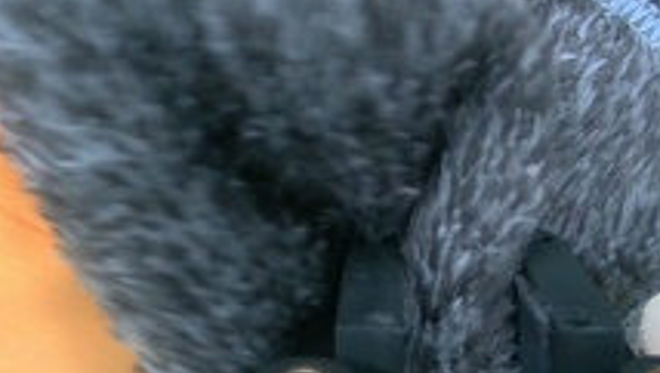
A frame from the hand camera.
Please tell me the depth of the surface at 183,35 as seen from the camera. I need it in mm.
About 79 mm from the camera.

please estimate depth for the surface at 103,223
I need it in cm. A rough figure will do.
8 cm, roughly.

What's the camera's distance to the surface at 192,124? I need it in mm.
84 mm.

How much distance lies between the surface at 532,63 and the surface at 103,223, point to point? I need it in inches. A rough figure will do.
I get 2 in.

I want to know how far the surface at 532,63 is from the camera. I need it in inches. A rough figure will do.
Around 3 in.

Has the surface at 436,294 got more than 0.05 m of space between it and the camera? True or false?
true

